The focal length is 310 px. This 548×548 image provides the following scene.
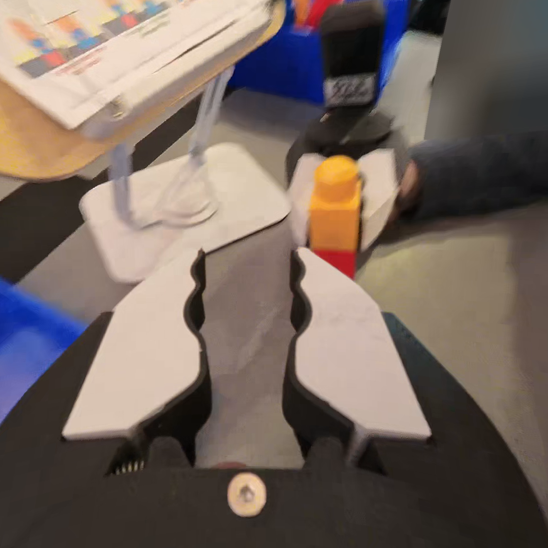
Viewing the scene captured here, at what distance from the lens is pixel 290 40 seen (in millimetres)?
459

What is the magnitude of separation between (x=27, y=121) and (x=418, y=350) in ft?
0.721

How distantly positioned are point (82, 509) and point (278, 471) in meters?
0.031

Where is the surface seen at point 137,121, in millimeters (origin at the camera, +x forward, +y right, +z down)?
(206, -94, -104)

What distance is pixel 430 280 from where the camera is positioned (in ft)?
1.129

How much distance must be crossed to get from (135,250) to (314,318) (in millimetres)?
297

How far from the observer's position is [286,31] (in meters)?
0.450

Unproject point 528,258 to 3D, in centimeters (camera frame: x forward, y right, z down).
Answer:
(37.0, 27.9, -1.7)

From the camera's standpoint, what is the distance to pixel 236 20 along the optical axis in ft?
0.836

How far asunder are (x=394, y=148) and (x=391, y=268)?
0.133 meters

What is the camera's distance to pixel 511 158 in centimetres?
37.1

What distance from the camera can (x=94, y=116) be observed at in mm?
174

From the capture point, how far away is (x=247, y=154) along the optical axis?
44.4 centimetres

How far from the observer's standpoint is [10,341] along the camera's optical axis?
0.270 metres

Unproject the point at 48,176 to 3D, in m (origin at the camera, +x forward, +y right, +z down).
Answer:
(0.169, -0.131, -0.057)

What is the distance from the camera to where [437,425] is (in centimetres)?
6.5

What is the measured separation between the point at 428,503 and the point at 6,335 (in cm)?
35.5
